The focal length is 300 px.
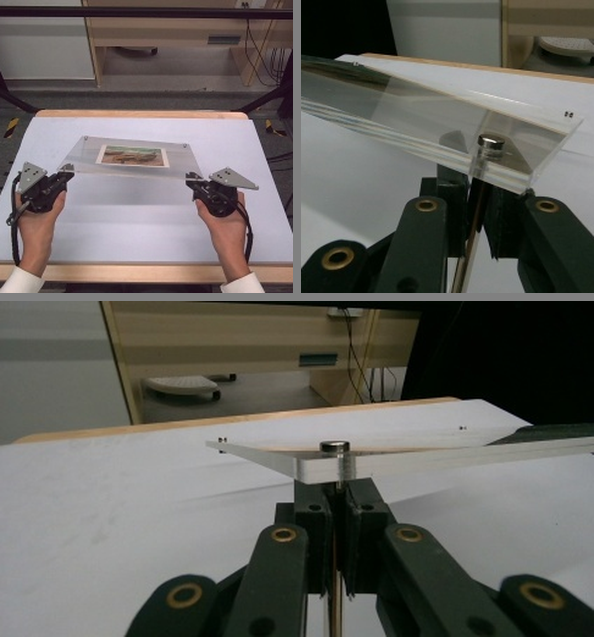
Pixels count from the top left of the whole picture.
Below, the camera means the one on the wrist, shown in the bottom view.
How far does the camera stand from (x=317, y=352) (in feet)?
4.811

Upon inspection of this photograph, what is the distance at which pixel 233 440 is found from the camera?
1.340ft

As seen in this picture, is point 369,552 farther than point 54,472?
No

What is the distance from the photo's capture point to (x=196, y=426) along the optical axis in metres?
0.450

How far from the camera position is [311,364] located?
1493 mm

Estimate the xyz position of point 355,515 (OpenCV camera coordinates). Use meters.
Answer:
(0.015, 0.012, 0.078)

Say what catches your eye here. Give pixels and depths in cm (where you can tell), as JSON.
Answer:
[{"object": "thin metal pin", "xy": [334, 449]}, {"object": "panel", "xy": [422, 458], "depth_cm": 8.8}]

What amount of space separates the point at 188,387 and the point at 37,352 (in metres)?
0.720

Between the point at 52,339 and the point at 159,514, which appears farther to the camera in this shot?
the point at 52,339

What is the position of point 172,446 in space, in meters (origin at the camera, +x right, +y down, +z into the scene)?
(-0.156, -0.029, 0.386)

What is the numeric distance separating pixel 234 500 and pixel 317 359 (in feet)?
4.313

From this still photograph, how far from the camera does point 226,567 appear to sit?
25.0 cm

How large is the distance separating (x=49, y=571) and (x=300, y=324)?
1.350 m

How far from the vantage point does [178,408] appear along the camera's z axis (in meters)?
1.672

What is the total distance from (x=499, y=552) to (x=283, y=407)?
5.262 ft

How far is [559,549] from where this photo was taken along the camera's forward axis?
0.301 m

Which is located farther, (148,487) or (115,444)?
(115,444)

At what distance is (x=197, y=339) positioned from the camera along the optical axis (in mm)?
1236
